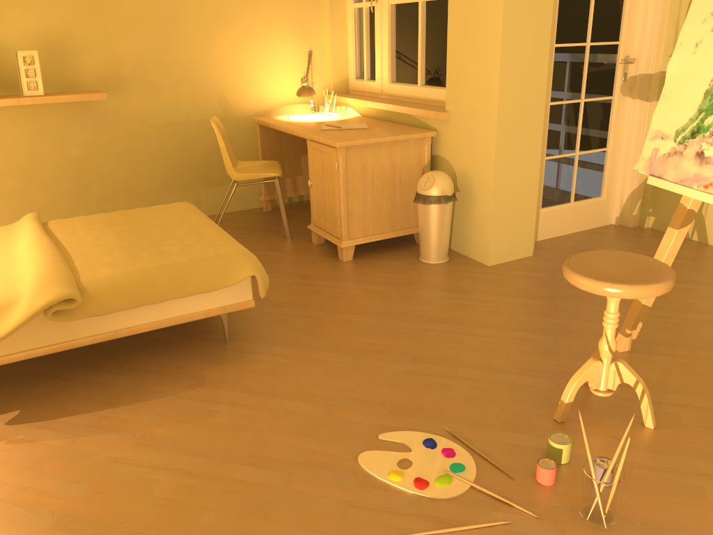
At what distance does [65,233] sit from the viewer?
296 cm

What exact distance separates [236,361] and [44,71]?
260cm

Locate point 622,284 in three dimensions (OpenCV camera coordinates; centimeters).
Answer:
(81, 5, 189)

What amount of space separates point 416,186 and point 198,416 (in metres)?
2.14

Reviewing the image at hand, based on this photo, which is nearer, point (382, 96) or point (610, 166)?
point (610, 166)

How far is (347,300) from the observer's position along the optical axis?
3184 millimetres

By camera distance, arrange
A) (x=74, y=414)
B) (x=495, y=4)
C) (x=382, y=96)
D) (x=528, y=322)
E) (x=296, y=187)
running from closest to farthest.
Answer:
(x=74, y=414)
(x=528, y=322)
(x=495, y=4)
(x=382, y=96)
(x=296, y=187)

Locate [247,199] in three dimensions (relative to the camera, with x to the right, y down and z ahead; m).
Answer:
(-0.86, -0.54, 4.88)

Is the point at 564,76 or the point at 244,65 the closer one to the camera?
the point at 564,76

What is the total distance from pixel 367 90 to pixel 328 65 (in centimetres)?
44

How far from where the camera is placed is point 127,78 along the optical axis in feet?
13.8

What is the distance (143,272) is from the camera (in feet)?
8.02

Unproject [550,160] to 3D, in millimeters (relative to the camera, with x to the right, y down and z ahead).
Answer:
(1214, -669, 3864)

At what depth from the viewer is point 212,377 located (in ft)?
8.20

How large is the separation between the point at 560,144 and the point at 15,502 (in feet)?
11.1

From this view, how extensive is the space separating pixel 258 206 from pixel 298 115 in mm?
797

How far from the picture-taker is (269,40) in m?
4.59

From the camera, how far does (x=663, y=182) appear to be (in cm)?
233

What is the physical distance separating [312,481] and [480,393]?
77 centimetres

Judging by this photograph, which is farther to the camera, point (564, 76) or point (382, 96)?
point (382, 96)

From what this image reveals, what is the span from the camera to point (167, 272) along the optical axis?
2471mm

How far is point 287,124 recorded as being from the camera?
420 centimetres

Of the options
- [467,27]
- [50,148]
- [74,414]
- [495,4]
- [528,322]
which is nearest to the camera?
[74,414]
